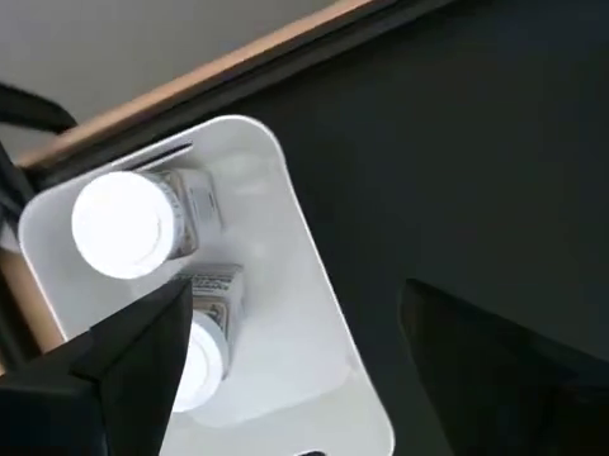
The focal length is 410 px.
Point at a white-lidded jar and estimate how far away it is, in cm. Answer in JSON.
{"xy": [145, 217], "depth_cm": 16.4}
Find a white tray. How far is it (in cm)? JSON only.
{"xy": [292, 400], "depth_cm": 28.6}
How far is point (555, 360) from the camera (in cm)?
6.3
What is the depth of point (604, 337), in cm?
26.8
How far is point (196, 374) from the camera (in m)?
0.17
